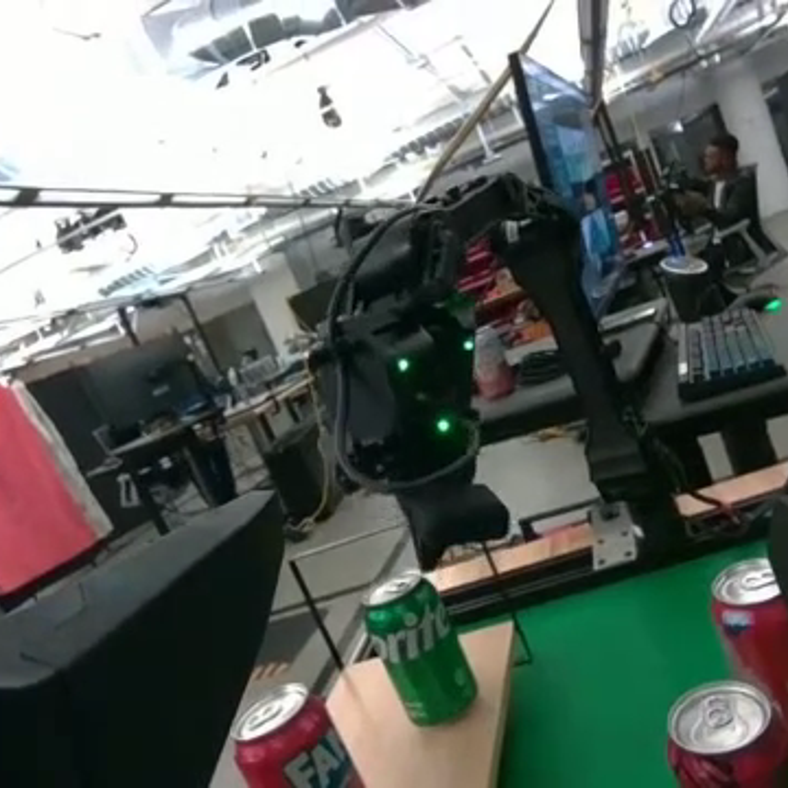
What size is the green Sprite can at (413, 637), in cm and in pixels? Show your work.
Physical size ~ 12.8 cm
Opposite edges: (388, 581), (451, 719)
Size in the image = sqrt((451 - 388)**2 + (719 - 581)**2) = 152 px
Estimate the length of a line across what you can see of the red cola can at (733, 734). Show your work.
Physical size ~ 5.6 cm
Opposite edges: (670, 734), (784, 734)
Size in the image = 784 - 670 = 114 px
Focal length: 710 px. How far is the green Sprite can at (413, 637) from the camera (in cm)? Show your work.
Depth = focal length * physical size / size in the image = 710 * 12.8 / 152 = 59.8 cm
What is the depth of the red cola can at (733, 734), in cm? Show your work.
Depth = focal length * physical size / size in the image = 710 * 5.6 / 114 = 34.9 cm
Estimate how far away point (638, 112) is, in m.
4.798
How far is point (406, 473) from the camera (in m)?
0.511
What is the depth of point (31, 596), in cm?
489.3
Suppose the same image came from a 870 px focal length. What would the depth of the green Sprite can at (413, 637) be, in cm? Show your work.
Depth = focal length * physical size / size in the image = 870 * 12.8 / 152 = 73.3 cm
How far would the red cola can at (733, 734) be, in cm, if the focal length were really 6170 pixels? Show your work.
Depth = focal length * physical size / size in the image = 6170 * 5.6 / 114 = 303.1 cm
